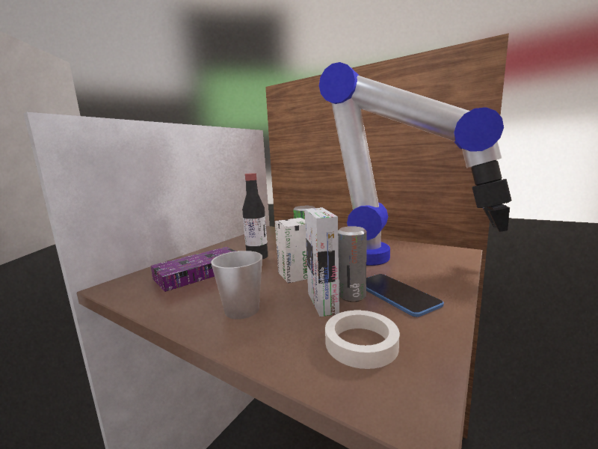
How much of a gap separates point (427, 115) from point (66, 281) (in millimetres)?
855

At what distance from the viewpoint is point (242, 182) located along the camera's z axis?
1.045 metres

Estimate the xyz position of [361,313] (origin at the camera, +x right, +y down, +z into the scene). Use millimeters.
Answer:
(98, 140, 454)

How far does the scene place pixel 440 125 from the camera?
61.3cm

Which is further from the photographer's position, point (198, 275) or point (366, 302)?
point (198, 275)

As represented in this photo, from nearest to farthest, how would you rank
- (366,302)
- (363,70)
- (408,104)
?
(366,302) → (408,104) → (363,70)

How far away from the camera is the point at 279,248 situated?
0.662m

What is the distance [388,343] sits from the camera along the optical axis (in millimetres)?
381

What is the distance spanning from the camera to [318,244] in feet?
1.531

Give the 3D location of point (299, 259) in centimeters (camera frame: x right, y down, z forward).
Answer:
(0.1, 7.6, 63.3)

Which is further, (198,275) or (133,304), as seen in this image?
(198,275)

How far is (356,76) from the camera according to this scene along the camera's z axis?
0.653 metres

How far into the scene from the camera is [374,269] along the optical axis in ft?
2.268

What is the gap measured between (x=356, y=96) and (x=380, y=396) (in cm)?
58.7

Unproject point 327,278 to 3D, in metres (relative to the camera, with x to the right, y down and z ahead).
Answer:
(0.048, 0.089, 0.483)

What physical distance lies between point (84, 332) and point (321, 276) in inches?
22.79

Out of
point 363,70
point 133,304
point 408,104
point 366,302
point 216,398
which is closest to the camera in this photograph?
point 366,302

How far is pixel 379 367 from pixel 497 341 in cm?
150.3

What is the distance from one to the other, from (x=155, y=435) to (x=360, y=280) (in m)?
0.789

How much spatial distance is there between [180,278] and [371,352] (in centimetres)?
44.7

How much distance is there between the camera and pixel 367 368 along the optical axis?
1.216ft

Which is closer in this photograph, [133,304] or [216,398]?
[133,304]

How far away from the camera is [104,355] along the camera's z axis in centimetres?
70.2
